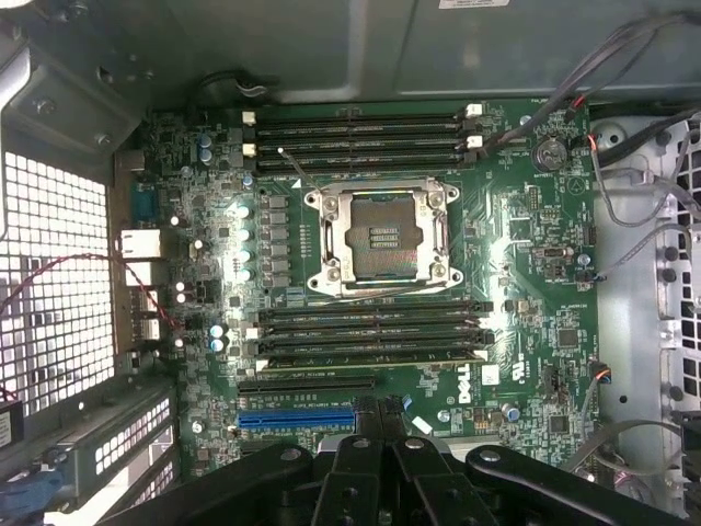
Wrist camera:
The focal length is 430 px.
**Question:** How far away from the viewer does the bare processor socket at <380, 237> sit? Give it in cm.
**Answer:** It's about 29 centimetres away.

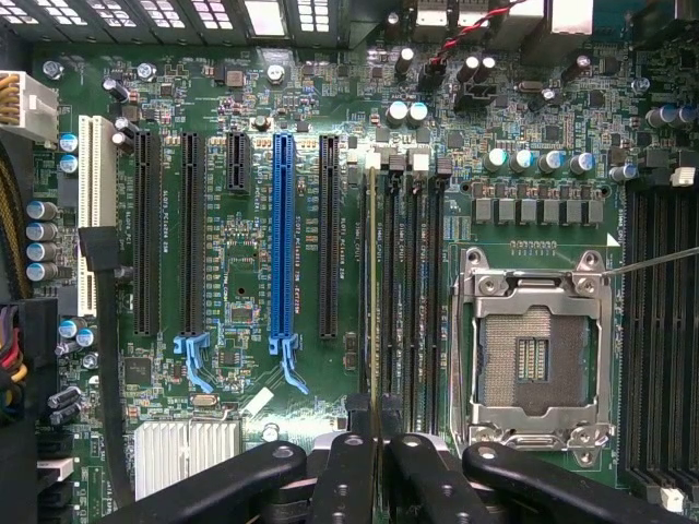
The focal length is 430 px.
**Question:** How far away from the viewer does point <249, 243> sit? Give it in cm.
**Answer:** It's about 20 centimetres away.

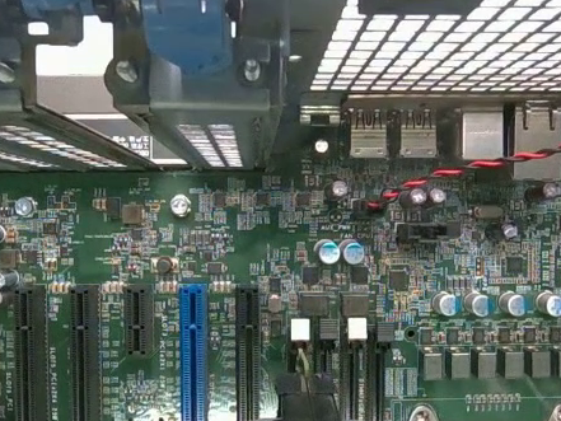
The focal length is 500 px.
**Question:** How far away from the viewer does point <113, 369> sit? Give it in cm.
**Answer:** It's about 19 centimetres away.

